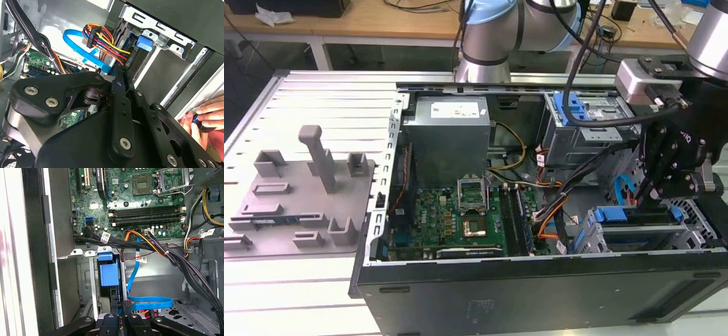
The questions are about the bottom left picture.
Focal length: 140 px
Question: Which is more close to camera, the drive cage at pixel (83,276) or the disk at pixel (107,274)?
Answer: The disk.

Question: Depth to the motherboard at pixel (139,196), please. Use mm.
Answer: 301mm.

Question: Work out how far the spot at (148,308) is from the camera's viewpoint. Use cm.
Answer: 17.0cm.

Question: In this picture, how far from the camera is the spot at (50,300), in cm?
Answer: 15.5cm.

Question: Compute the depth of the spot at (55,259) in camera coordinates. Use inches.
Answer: 6.3in.

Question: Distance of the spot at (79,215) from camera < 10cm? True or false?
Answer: False.

